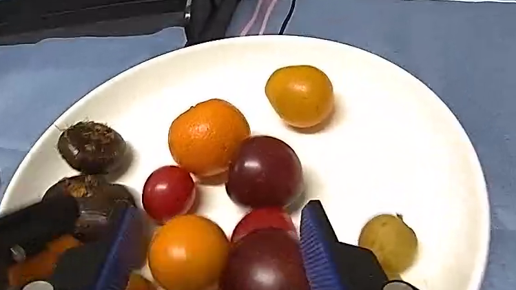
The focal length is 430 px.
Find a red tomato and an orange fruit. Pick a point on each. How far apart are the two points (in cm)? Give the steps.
Red tomato: pixel (169, 189), depth ≈ 21.3 cm
Orange fruit: pixel (208, 133), depth ≈ 22.1 cm
Offset in the image plane ≈ 3.4 cm
Depth offset = 22.1 - 21.3 = 0.8 cm
Total distance = √(offset in the image plane² + depth offset²) = √(3.4² + 0.8²) = 3.5 cm
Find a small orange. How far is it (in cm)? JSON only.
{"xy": [189, 249], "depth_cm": 17.1}
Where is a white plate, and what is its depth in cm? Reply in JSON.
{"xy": [391, 149], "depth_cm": 22.2}
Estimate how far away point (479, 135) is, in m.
0.225
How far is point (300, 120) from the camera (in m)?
0.245
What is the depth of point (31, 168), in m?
0.244
